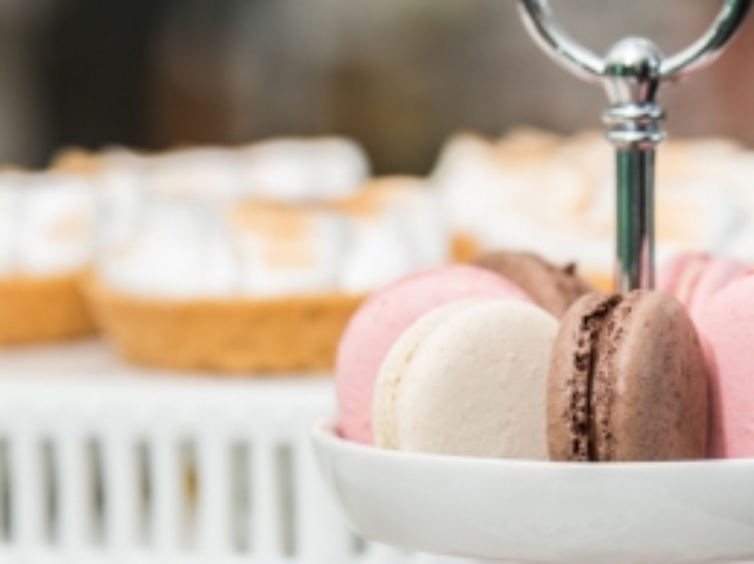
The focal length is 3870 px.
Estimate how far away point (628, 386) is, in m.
0.84
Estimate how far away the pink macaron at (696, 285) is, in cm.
91.7
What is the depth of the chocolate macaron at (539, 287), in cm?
90.9
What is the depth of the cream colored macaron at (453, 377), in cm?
85.5
